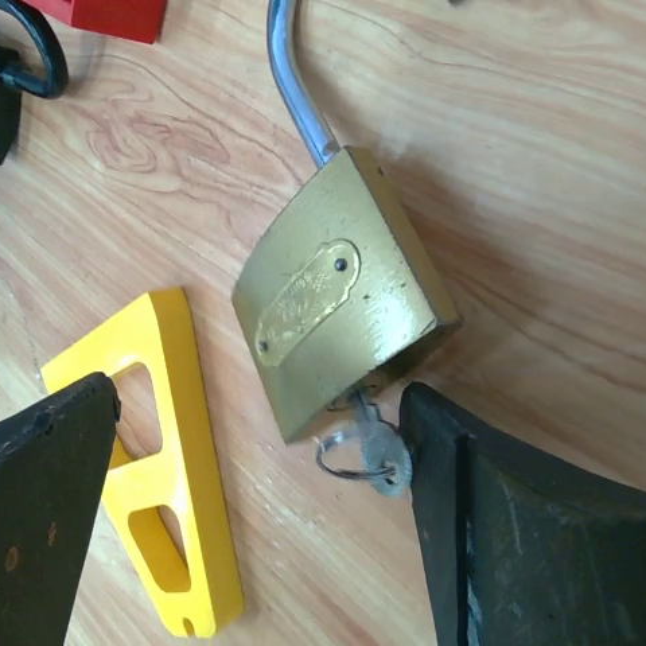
**Toward the brass padlock at 341,296: must the red block at 139,27 shift left or right in the frame?**
right

**What depth direction, closer to the camera or farther from it, takes the brass padlock at 341,296 to the red block at 139,27?**
farther

